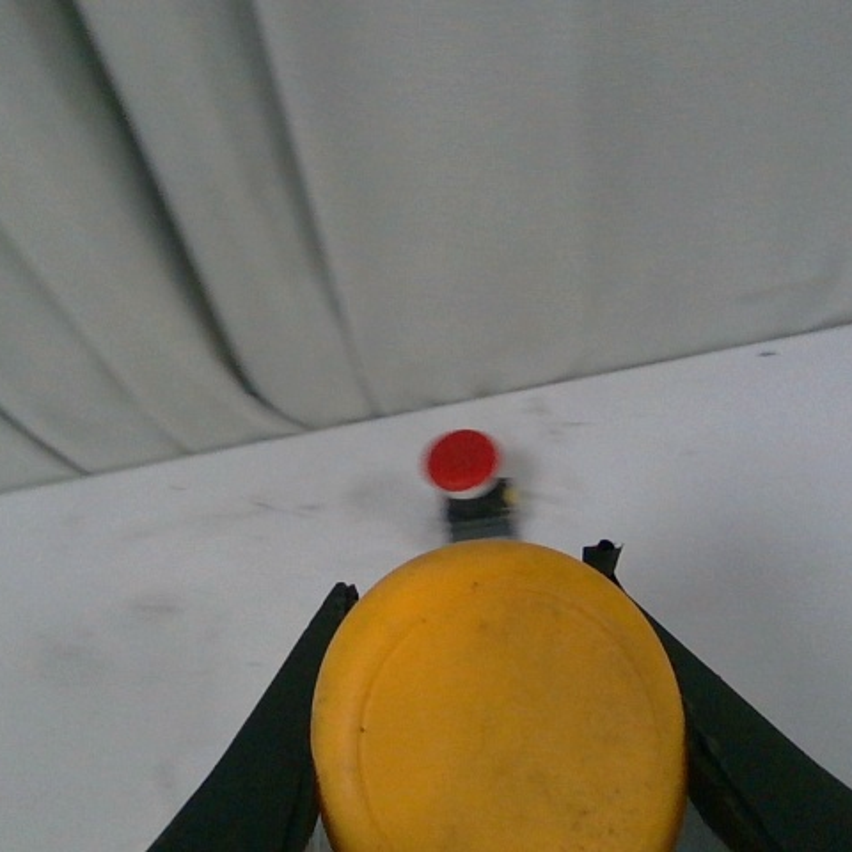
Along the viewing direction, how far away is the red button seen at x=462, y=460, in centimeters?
~36.4 centimeters.
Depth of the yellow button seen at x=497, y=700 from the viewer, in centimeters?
~6.7 centimeters.
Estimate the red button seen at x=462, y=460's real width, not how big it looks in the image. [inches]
~1.5 inches.
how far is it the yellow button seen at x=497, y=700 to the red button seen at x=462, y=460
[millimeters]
~299 millimeters.
